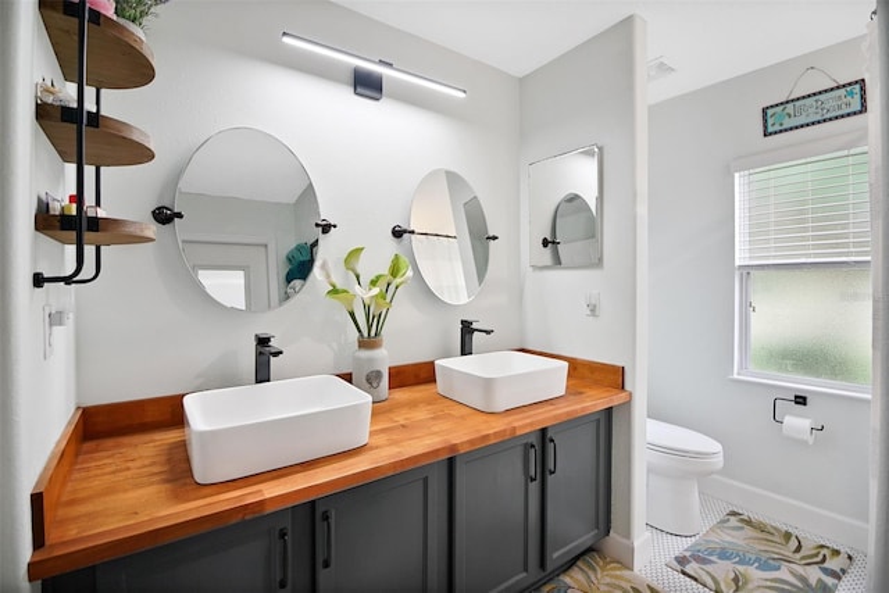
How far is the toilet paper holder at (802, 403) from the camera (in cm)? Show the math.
Endpoints: (772, 416), (824, 426)
True size ≈ 29.6 cm
Size in the image = √((824 − 772)² + (426 − 416)²) = 53 px
Focal length ≈ 430 px
Distance from the camera = focal length × true size ÷ size in the image = 430 × 29.6 ÷ 53 = 240.2 cm
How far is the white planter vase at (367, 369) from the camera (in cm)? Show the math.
Endpoints: (372, 337), (373, 402)
True size ≈ 26.4 cm
Size in the image = √((373 − 372)² + (402 − 337)²) = 65 px
Distance from the camera = focal length × true size ÷ size in the image = 430 × 26.4 ÷ 65 = 174.6 cm
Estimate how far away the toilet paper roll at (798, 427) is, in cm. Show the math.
Endpoints: (782, 431), (814, 431)
True size ≈ 17.1 cm
Size in the image = 814 − 782 = 32 px
Distance from the camera = focal length × true size ÷ size in the image = 430 × 17.1 ÷ 32 = 229.8 cm
